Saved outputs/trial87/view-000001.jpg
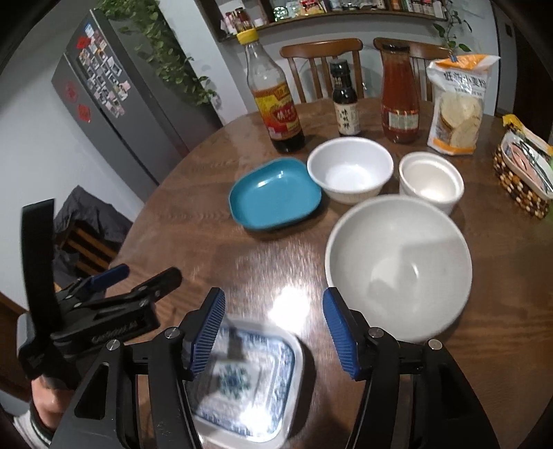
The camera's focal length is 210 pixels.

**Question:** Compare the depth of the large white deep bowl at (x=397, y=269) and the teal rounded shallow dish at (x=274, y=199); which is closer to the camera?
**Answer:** Checking the large white deep bowl at (x=397, y=269) against the teal rounded shallow dish at (x=274, y=199), the one with less depth is the large white deep bowl.

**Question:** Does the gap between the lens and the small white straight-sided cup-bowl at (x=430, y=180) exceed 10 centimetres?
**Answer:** Yes

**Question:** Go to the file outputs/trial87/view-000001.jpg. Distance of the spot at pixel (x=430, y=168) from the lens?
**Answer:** The range from the camera to the spot at pixel (x=430, y=168) is 20.4 centimetres.

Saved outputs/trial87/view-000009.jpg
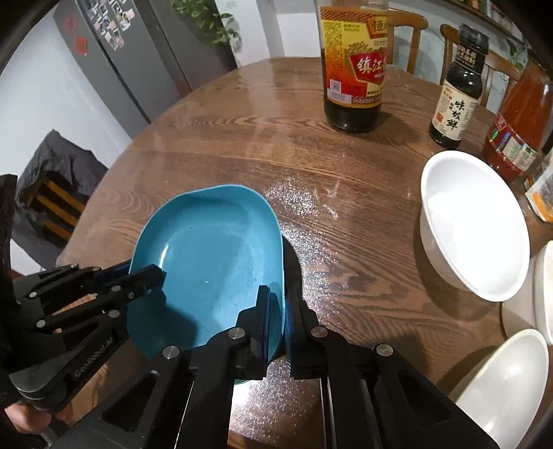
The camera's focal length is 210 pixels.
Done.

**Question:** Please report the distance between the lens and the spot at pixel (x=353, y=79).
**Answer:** Looking through the camera, the spot at pixel (x=353, y=79) is about 13.5 centimetres away.

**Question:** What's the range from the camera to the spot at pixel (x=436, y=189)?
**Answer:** The spot at pixel (x=436, y=189) is at a depth of 12.8 centimetres.

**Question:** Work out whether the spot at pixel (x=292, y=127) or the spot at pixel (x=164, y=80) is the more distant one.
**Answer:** From the camera's viewpoint, the farther of the spot at pixel (x=292, y=127) and the spot at pixel (x=164, y=80) is the spot at pixel (x=164, y=80).

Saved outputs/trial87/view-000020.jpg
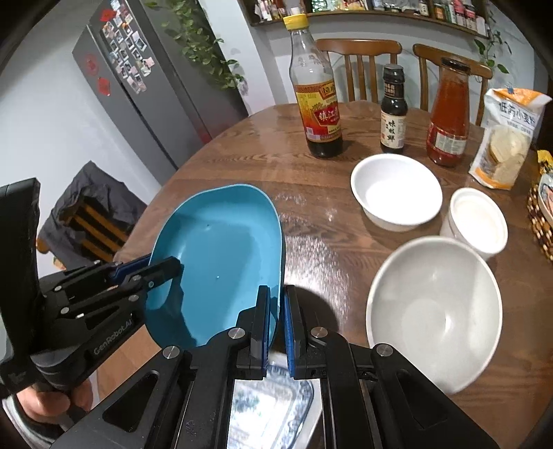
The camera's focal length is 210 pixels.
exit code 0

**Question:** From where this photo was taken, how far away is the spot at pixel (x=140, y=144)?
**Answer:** Seen from the camera, the spot at pixel (x=140, y=144) lies at a depth of 126.3 centimetres.

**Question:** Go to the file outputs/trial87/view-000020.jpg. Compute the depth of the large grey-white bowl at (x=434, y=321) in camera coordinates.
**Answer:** From where the picture was taken, the large grey-white bowl at (x=434, y=321) is about 15.7 centimetres away.

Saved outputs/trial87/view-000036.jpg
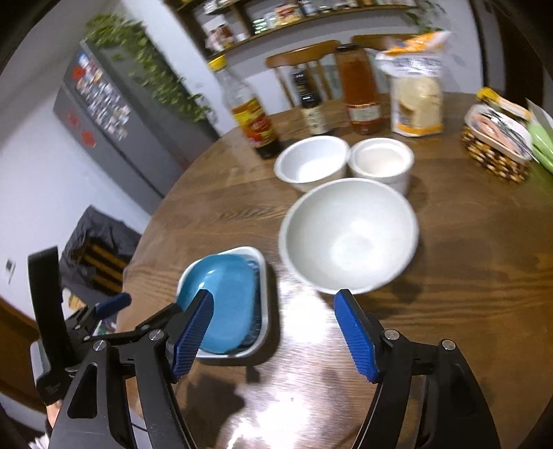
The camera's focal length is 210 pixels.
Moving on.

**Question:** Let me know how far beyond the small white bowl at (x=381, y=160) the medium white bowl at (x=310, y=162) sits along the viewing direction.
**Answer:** The depth of the medium white bowl at (x=310, y=162) minus the depth of the small white bowl at (x=381, y=160) comes out to 9.4 centimetres.

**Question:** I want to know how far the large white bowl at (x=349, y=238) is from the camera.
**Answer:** The camera's distance to the large white bowl at (x=349, y=238) comes out to 24.8 centimetres.

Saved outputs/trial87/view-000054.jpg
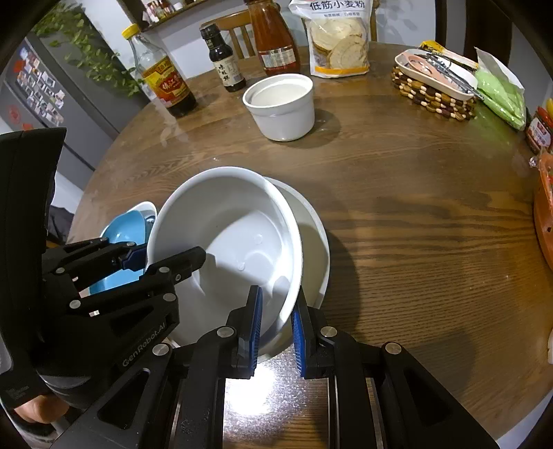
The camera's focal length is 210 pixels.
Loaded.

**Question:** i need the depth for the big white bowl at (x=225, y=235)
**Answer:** The range from the camera to the big white bowl at (x=225, y=235) is 16.2 centimetres.

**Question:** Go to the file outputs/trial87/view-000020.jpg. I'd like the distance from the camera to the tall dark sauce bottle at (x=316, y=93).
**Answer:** The tall dark sauce bottle at (x=316, y=93) sits 23.8 centimetres from the camera.

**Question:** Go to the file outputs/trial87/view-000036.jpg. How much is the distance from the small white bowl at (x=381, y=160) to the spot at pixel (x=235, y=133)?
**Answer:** Between the small white bowl at (x=381, y=160) and the spot at pixel (x=235, y=133), the distance is 50.4 centimetres.

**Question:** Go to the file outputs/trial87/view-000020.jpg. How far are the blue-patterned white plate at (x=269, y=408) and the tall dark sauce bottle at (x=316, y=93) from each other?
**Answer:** Measured in 3D, the distance from the blue-patterned white plate at (x=269, y=408) to the tall dark sauce bottle at (x=316, y=93) is 37.5 centimetres.

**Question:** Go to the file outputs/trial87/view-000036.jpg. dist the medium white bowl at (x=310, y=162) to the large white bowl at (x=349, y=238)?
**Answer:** Between the medium white bowl at (x=310, y=162) and the large white bowl at (x=349, y=238), the distance is 16.8 centimetres.

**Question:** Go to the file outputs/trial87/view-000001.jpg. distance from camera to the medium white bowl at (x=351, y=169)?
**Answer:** The distance between the lens and the medium white bowl at (x=351, y=169) is 29.3 centimetres.

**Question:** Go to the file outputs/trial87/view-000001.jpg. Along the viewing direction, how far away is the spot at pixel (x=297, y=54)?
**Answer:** The spot at pixel (x=297, y=54) sits 79.7 centimetres from the camera.

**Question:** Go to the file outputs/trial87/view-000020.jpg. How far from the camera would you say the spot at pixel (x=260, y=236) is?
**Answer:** The picture puts the spot at pixel (x=260, y=236) at a depth of 15.7 centimetres.

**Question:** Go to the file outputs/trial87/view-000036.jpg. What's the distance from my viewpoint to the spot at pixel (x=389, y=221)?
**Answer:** The spot at pixel (x=389, y=221) lies at roughly 21.1 centimetres from the camera.

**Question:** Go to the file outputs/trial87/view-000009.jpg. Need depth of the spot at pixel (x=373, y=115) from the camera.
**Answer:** The camera's distance to the spot at pixel (x=373, y=115) comes out to 17.3 centimetres.

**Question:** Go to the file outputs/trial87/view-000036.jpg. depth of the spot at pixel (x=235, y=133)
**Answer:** Looking through the camera, the spot at pixel (x=235, y=133) is about 61.7 centimetres away.

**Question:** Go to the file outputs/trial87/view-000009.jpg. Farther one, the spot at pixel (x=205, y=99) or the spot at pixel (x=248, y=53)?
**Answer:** Of the spot at pixel (x=205, y=99) and the spot at pixel (x=248, y=53), the one with the larger depth is the spot at pixel (x=248, y=53).

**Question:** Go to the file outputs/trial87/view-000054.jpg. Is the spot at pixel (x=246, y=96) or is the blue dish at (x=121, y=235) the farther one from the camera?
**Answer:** Of the spot at pixel (x=246, y=96) and the blue dish at (x=121, y=235), the one farther from the camera is the blue dish at (x=121, y=235).

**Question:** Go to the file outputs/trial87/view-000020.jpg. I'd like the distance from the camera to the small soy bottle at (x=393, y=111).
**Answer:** The distance between the lens and the small soy bottle at (x=393, y=111) is 23.6 centimetres.

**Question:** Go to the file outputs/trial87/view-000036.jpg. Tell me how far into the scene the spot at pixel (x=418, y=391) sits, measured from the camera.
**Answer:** The distance from the camera to the spot at pixel (x=418, y=391) is 12.6 centimetres.

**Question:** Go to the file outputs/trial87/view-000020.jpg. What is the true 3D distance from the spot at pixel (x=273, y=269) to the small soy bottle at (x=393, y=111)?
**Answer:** The distance from the spot at pixel (x=273, y=269) to the small soy bottle at (x=393, y=111) is 28.6 centimetres.

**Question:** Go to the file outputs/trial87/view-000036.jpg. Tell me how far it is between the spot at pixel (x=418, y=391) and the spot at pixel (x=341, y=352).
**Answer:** Measured in 3D, the distance from the spot at pixel (x=418, y=391) to the spot at pixel (x=341, y=352) is 9.6 centimetres.

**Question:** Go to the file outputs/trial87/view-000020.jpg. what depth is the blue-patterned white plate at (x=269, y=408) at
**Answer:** The blue-patterned white plate at (x=269, y=408) appears at a camera distance of 15.9 centimetres.

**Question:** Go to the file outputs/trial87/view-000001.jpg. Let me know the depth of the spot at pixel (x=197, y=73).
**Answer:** Relative to the camera, the spot at pixel (x=197, y=73) sits at a depth of 97.3 centimetres.

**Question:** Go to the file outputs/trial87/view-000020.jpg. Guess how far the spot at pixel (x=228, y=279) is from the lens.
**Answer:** In camera coordinates, the spot at pixel (x=228, y=279) has a depth of 15.1 centimetres.

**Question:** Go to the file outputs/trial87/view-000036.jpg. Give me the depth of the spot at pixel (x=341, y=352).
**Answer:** From where the picture was taken, the spot at pixel (x=341, y=352) is about 18.6 centimetres away.

